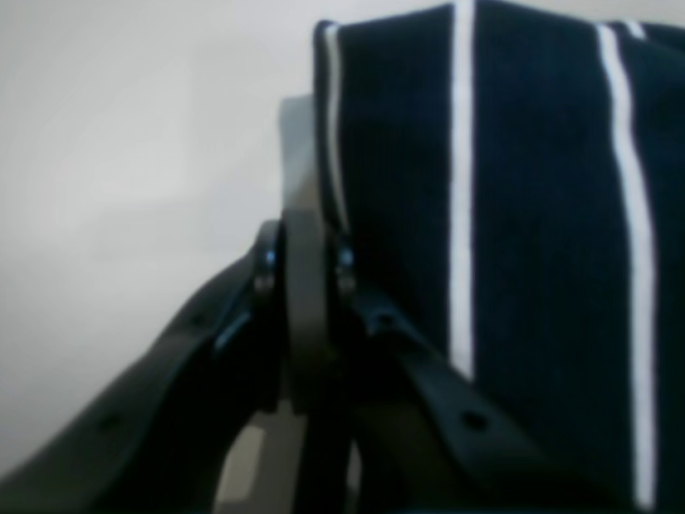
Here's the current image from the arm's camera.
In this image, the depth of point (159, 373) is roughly 2.6 in.
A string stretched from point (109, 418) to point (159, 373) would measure 0.4 in.
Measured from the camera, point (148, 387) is 2.5 in away.
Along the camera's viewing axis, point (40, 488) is 1.8 in out.
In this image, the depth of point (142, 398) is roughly 2.4 in.
